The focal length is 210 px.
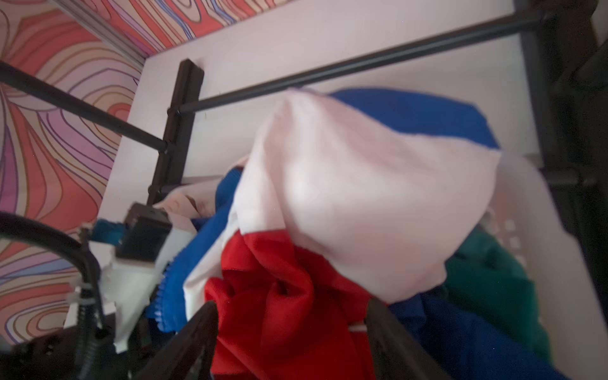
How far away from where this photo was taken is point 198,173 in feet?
1.354

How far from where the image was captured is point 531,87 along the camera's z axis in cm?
22.4

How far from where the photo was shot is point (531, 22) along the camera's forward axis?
0.728ft

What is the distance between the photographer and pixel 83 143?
554 millimetres

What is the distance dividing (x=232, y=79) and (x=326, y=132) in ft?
1.344

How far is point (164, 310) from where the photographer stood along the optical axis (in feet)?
0.495

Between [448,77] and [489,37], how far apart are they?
1.82 inches

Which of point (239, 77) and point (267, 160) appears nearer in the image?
point (267, 160)

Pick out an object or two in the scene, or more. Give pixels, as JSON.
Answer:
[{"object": "blue-red-white jacket", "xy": [362, 197]}, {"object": "teal jacket", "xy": [493, 273]}]

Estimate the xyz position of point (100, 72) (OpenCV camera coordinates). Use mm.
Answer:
(-525, -300, 579)

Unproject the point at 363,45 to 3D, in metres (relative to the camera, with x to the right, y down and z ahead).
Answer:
(0.107, -0.206, 0.327)

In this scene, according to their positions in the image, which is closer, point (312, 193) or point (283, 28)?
point (312, 193)

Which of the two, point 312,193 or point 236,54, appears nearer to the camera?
point 312,193

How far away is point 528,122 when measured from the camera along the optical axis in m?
0.218

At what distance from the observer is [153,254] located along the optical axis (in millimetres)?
158

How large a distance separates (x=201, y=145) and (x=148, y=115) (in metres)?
0.240

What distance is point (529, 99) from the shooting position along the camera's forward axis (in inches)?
8.79

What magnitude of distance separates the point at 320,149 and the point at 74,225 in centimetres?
72.5
